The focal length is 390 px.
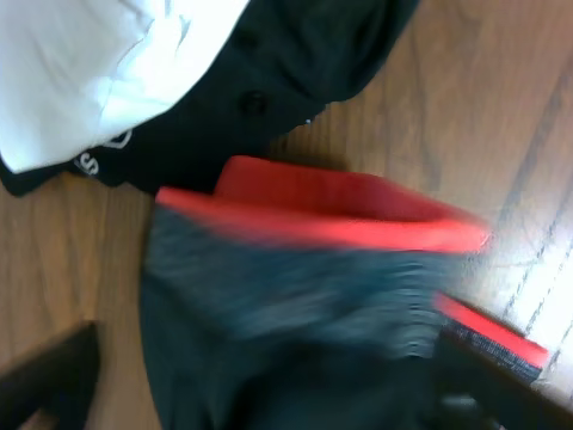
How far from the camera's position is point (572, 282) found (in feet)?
0.665

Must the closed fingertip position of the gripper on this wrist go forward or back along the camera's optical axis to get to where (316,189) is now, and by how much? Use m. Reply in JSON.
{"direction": "forward", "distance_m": 0.089}

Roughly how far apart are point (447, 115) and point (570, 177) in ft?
0.219

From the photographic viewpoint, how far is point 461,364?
0.281ft

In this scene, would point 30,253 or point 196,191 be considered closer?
point 196,191

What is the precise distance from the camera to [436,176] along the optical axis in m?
0.203

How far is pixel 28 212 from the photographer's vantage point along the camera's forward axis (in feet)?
0.758

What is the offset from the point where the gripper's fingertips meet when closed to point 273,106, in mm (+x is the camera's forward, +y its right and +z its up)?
(69, 0, 80)

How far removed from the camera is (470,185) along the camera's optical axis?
0.661 ft

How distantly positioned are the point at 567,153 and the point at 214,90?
6.79 inches

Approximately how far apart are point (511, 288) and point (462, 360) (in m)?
0.144

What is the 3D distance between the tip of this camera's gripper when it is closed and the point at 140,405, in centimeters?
19.0

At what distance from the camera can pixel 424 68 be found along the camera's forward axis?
196 mm

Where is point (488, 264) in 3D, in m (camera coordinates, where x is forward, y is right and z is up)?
(0.206, 0.105, -0.026)

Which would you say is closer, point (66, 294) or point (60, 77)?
point (60, 77)

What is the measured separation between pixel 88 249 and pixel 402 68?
20.5 centimetres

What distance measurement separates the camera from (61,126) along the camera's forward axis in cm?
17.2

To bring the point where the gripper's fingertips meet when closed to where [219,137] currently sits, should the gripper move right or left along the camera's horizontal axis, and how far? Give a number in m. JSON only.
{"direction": "left", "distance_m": 0.025}

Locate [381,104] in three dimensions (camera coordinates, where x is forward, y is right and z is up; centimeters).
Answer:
(20.1, 4.8, 5.7)

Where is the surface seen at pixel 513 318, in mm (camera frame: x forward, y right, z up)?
(208, 119, -54)

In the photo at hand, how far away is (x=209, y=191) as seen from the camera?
19.5 cm

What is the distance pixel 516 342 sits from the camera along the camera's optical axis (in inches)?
8.15

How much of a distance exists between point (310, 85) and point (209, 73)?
0.042 metres

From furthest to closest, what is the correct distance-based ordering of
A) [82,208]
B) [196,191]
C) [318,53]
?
1. [82,208]
2. [196,191]
3. [318,53]

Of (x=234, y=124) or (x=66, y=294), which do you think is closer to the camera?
(x=234, y=124)

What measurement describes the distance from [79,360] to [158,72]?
4.51 inches

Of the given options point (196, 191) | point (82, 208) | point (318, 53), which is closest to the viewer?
point (318, 53)
